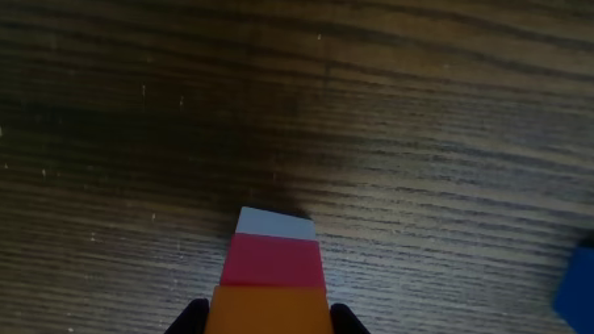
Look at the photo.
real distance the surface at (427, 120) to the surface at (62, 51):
123 millimeters
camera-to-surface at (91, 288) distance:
157 millimeters
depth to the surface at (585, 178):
151 millimeters
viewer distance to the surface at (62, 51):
136 millimeters
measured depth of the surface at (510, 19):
138 millimeters
